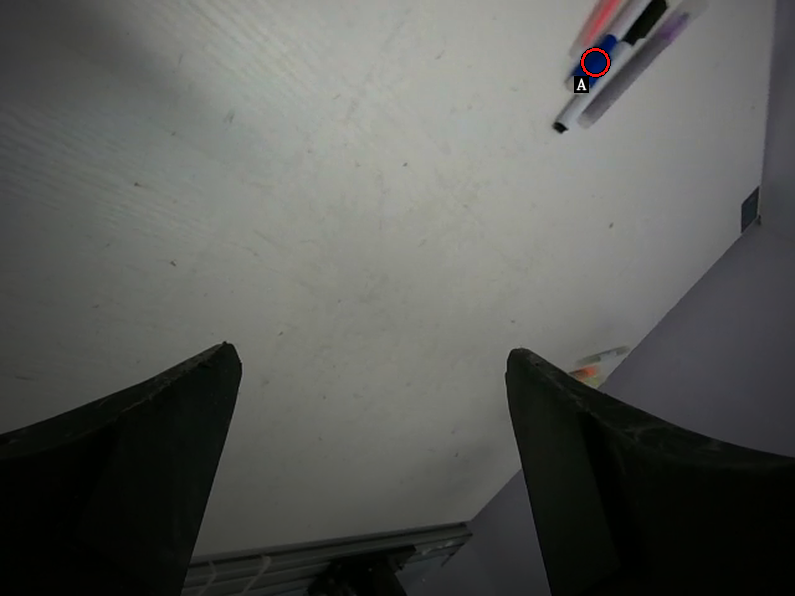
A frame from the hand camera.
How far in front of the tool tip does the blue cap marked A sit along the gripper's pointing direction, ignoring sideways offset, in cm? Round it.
25 cm
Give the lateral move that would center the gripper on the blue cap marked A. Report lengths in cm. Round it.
14 cm right
